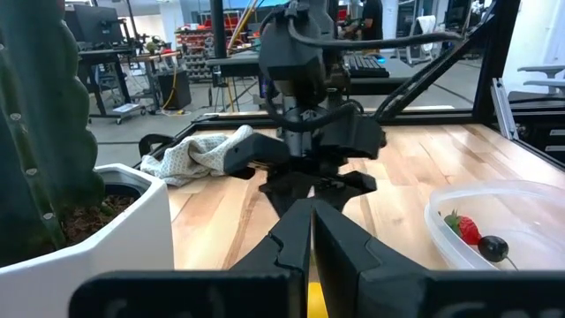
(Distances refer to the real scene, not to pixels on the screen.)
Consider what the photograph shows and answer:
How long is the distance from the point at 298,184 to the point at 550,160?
0.519 metres

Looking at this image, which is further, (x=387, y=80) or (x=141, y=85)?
(x=141, y=85)

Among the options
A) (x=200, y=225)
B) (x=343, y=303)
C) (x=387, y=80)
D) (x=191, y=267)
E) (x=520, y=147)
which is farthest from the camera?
(x=387, y=80)

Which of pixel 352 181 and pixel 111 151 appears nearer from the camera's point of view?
pixel 352 181

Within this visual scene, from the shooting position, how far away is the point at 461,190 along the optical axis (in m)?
0.409

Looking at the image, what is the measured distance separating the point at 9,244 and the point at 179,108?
4.332 meters

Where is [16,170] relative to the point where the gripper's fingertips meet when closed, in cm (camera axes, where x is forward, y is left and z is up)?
(3.8, 15.0, 1.4)

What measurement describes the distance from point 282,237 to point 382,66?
1.192m

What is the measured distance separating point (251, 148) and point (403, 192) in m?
0.294

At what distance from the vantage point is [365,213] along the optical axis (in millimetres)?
398

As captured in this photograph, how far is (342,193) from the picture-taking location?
0.318 meters

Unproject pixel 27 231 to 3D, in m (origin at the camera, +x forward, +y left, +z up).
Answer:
(0.159, 0.145, -0.040)

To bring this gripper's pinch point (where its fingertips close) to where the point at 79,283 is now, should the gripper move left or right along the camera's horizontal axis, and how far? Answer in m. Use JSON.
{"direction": "left", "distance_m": 0.114}

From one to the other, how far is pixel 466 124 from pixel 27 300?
818mm

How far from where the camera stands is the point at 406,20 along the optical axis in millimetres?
3974

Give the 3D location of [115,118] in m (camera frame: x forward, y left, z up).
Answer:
(3.768, 2.256, 0.569)

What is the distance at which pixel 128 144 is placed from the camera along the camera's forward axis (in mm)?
2959

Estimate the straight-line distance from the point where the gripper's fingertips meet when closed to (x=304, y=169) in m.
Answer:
0.178

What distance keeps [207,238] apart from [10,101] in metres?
0.254

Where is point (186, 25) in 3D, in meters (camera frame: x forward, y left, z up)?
(4.288, 1.486, 2.061)

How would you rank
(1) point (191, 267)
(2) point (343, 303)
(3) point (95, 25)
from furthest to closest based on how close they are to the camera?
1. (3) point (95, 25)
2. (1) point (191, 267)
3. (2) point (343, 303)

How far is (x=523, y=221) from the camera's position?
0.358m

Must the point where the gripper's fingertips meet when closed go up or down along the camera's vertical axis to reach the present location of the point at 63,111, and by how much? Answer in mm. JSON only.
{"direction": "up", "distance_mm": 48}

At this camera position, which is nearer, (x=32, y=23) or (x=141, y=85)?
(x=32, y=23)

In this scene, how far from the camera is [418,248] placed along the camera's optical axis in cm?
32.5

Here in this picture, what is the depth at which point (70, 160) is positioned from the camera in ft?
0.572

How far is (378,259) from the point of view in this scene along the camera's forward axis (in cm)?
6.2
